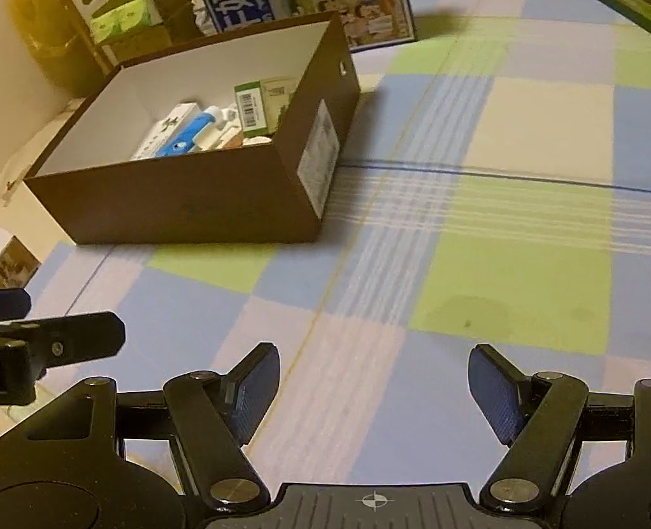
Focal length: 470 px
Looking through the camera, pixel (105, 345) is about 182 millimetres away.
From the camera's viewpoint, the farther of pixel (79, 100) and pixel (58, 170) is pixel (79, 100).
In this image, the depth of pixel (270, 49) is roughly 541 millimetres.
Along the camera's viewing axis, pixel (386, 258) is 402 millimetres out.
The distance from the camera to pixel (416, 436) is 298 millimetres.
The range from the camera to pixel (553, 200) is 383 millimetres.
